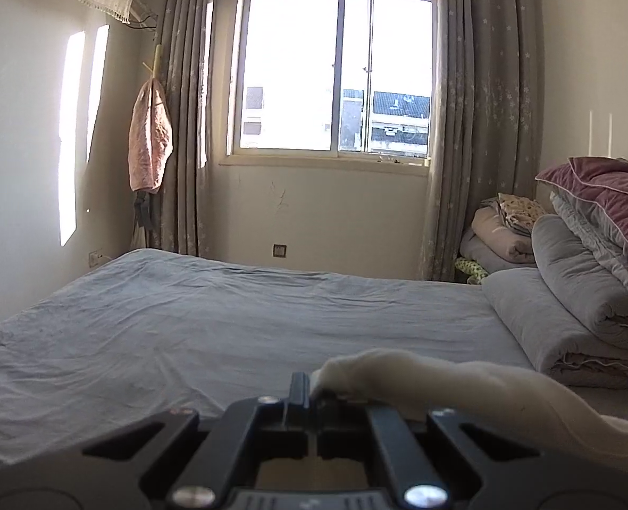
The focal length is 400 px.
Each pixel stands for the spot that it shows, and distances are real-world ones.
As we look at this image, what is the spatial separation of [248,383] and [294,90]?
2.286m

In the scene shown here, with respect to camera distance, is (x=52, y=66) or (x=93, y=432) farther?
(x=52, y=66)

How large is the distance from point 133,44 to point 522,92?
2.587 meters

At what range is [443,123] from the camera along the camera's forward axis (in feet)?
7.387

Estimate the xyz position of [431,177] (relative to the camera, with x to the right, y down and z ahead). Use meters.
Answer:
(0.723, -0.484, 2.359)

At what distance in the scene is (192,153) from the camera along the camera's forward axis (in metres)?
2.419

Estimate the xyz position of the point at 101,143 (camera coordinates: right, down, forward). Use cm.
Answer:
(-128.9, -70.4, 212.5)

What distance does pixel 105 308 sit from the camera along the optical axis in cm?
101.6

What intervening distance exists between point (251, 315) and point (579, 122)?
2038 mm

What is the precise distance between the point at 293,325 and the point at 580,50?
7.182ft

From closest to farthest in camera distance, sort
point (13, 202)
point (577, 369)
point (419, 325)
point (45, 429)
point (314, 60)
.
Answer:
point (45, 429) → point (577, 369) → point (419, 325) → point (13, 202) → point (314, 60)

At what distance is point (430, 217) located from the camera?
2.374 meters

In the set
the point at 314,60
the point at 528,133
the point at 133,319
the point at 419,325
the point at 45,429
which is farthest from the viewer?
the point at 314,60

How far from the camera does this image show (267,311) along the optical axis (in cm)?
110.6

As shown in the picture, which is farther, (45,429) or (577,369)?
(577,369)

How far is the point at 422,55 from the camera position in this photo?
7.950 ft

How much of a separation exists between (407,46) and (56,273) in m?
2.606

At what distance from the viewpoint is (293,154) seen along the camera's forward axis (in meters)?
2.564

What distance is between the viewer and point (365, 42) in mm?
2450

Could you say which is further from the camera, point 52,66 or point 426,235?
point 426,235

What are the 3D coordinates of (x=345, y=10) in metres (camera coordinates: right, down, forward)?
(0.224, -1.725, 2.409)

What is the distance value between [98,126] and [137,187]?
479mm

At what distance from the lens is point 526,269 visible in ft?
3.737
